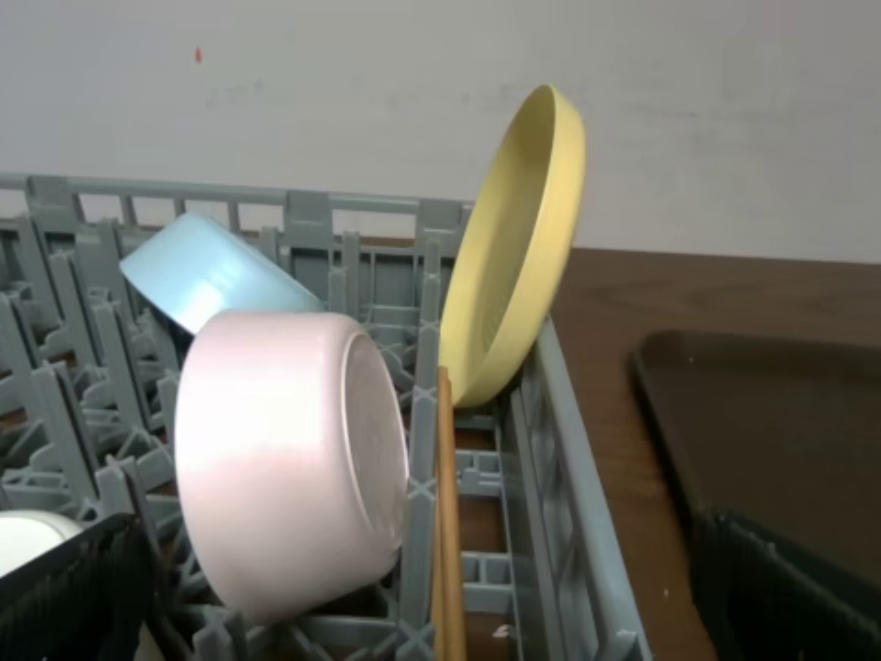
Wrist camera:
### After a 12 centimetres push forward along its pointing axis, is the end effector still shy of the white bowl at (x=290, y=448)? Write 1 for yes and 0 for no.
0

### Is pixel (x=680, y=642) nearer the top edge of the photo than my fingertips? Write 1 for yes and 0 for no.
0.

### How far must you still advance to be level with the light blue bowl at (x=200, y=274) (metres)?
0.21 metres.

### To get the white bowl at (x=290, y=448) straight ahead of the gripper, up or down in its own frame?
Down.

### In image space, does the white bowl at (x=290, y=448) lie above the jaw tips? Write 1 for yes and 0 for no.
1.

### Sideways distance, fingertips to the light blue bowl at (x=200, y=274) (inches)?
Left 4 inches.

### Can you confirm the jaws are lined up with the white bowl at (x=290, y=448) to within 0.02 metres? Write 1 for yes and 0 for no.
0

